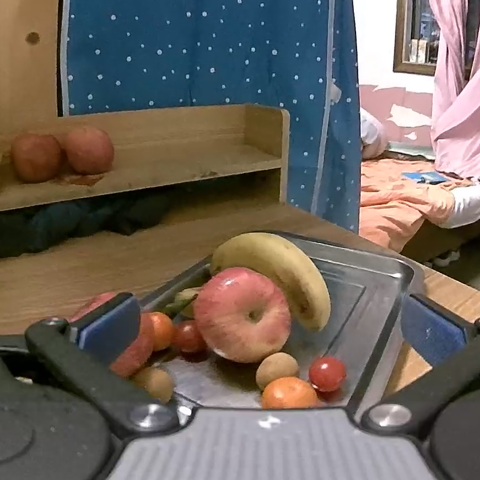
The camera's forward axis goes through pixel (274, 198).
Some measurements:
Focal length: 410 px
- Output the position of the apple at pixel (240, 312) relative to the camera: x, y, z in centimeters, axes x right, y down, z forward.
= -2.0, 7.5, 26.3
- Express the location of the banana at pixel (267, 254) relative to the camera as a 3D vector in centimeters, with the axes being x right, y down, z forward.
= -0.2, 4.5, 32.7
